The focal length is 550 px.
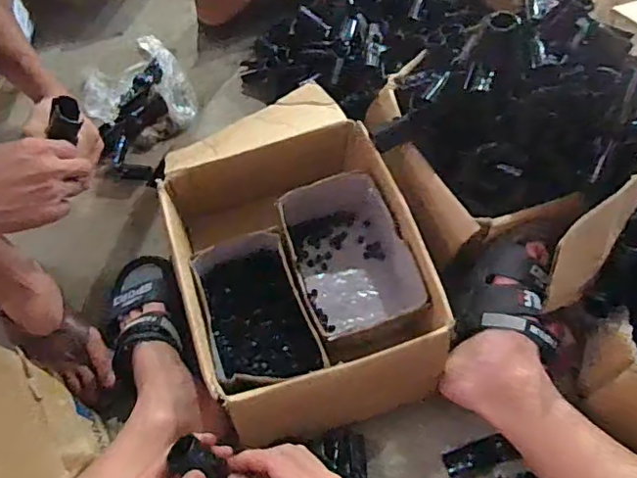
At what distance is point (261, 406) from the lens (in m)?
0.62

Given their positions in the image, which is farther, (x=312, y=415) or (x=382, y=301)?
(x=382, y=301)

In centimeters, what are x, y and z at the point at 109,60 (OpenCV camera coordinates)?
(-39.6, -33.8, 101.2)

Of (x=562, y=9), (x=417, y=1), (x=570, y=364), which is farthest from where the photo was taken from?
(x=417, y=1)

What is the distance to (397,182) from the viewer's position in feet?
2.47

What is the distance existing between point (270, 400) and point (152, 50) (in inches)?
27.10

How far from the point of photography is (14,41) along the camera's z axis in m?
0.69

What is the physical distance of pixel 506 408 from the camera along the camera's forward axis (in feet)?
2.14

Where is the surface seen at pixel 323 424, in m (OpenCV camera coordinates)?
(0.006, 0.232, 0.688)

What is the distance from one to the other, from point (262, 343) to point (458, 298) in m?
0.26

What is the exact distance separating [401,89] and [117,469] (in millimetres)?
615

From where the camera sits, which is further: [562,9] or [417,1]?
[417,1]

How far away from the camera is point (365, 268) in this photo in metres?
0.81

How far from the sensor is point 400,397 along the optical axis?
0.70 m

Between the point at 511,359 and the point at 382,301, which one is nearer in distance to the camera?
the point at 511,359

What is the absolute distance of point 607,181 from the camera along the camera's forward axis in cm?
67.2

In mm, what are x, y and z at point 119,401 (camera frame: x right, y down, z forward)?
(-259, 212, 700)

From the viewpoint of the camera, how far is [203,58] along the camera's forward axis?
3.314ft

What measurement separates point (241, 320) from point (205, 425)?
147mm

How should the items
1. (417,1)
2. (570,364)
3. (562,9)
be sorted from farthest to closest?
(417,1), (570,364), (562,9)

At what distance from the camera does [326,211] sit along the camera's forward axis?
834mm

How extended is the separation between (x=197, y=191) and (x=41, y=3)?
0.55 m

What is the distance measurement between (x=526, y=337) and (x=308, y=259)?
1.008 ft
